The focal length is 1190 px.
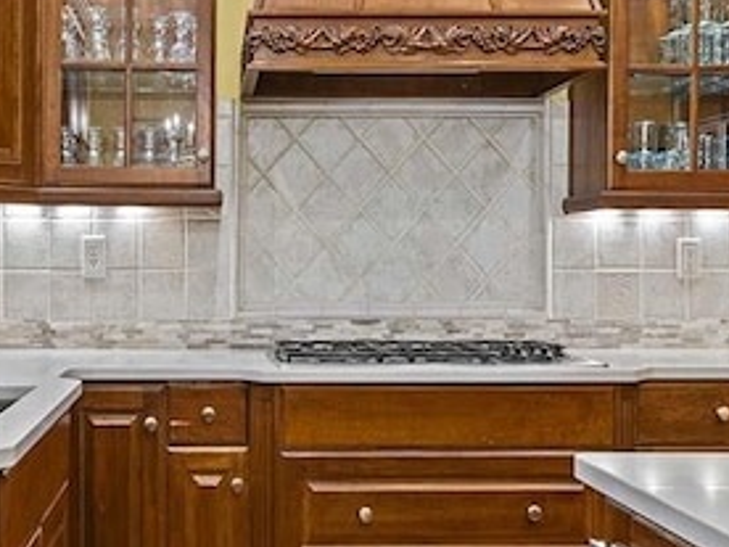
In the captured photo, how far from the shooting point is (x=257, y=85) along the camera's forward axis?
345 centimetres

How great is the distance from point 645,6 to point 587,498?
1443mm

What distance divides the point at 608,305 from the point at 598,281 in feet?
0.27

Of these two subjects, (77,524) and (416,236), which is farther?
(416,236)

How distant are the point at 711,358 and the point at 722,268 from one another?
0.50 meters

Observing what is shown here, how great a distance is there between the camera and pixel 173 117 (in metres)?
3.38

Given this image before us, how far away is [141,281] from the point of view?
3.59 metres

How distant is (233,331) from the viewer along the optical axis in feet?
12.0

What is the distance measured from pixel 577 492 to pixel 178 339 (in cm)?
127

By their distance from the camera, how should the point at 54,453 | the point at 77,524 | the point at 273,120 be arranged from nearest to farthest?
1. the point at 54,453
2. the point at 77,524
3. the point at 273,120

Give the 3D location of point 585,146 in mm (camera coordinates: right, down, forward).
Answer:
(644, -375, 3654)

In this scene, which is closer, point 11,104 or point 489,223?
point 11,104

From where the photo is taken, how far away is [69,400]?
2471 millimetres

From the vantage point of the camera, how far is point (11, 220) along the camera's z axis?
11.6 feet

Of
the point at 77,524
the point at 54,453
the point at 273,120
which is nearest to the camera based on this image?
the point at 54,453

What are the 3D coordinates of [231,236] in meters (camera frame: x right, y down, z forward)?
(-0.41, -0.11, 3.64)

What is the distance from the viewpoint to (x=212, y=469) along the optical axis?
9.86ft

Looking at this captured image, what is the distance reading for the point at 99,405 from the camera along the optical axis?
9.68 ft

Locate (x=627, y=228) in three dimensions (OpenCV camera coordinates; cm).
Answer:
(80, -14, 383)

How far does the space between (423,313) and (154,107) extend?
1058 mm

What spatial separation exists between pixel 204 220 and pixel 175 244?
0.38ft

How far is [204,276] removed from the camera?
3.63 m

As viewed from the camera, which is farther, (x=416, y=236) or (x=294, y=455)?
(x=416, y=236)
